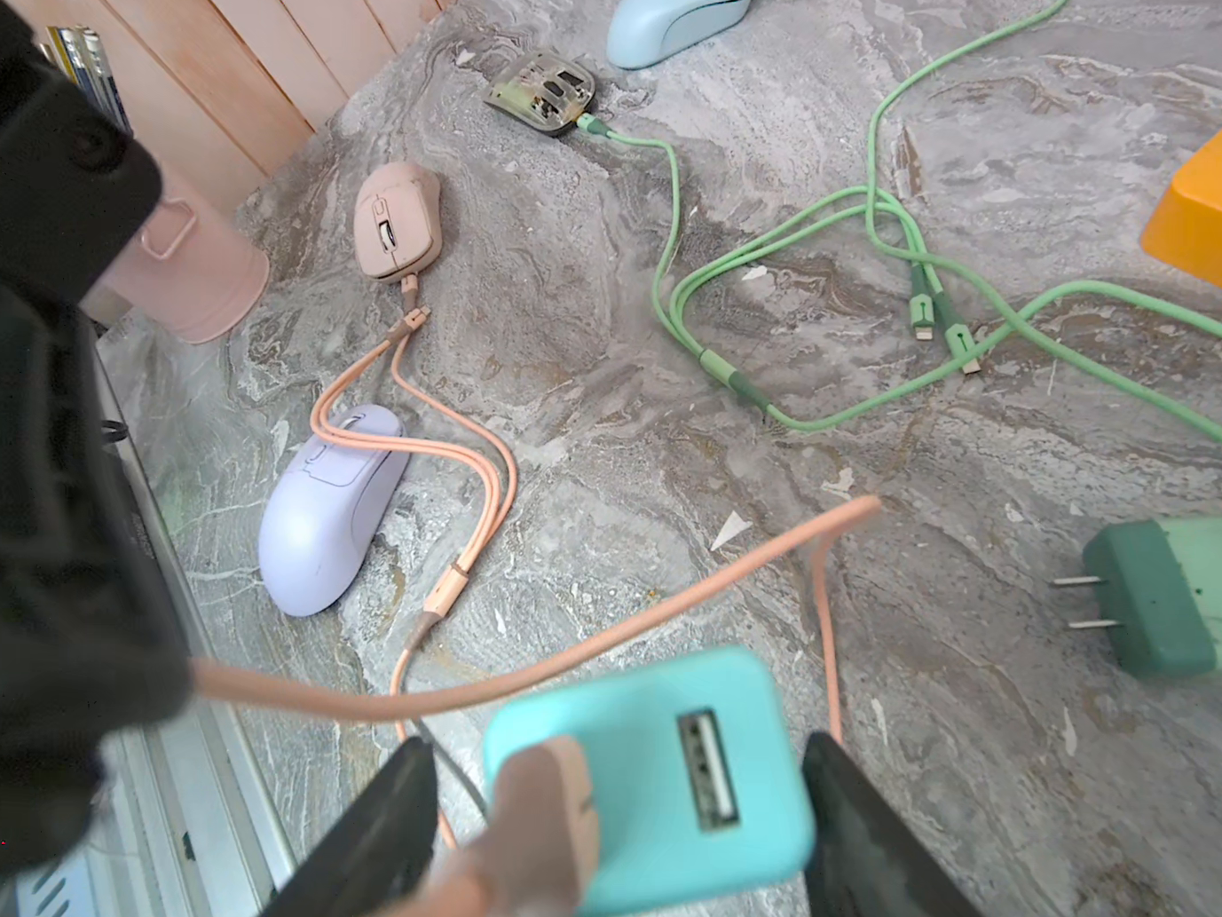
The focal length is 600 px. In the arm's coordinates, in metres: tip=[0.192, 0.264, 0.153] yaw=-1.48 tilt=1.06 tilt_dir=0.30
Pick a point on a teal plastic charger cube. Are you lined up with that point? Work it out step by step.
Teal plastic charger cube: at (760, 792)
Spot straight below the gripper: (624, 769)
Error right in the picture ≈ 0.024 m
Error up in the picture ≈ -0.003 m
Picture right, in the arm's axes = (cos(yaw), sin(yaw)) = (cos(-1.48), sin(-1.48)) = (0.091, -0.996)
Picture up, in the arm's axes = (-sin(yaw), cos(yaw)) = (0.996, 0.091)
Move = error right × picture right + error up × picture up = 0.024 × (0.091, -0.996) + (-0.003) × (0.996, 0.091) = (-0.001, -0.024) m
Target = tip + move = (0.192, 0.264) + (-0.001, -0.024) = (0.191, 0.240) m
Distance to move = √((-0.001)² + (-0.024)²) = 0.024 m
Lined up (within 0.02 m)? 0.024 ≥ 0.02, so no
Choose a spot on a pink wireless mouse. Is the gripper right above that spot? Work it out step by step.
Pink wireless mouse: at (398, 224)
Spot straight below the gripper: (624, 769)
Error right in the picture ≈ -0.202 m
Error up in the picture ≈ 0.316 m
Picture right, in the arm's axes = (cos(yaw), sin(yaw)) = (cos(-1.48), sin(-1.48)) = (0.091, -0.996)
Picture up, in the arm's axes = (-sin(yaw), cos(yaw)) = (0.996, 0.091)
Move = error right × picture right + error up × picture up = -0.202 × (0.091, -0.996) + 0.316 × (0.996, 0.091) = (0.296, 0.230) m
Target = tip + move = (0.192, 0.264) + (0.296, 0.230) = (0.488, 0.494) m
Distance to move = √(0.296² + 0.230²) = 0.375 m
Lined up (within 0.02 m)? 0.375 ≥ 0.02, so no
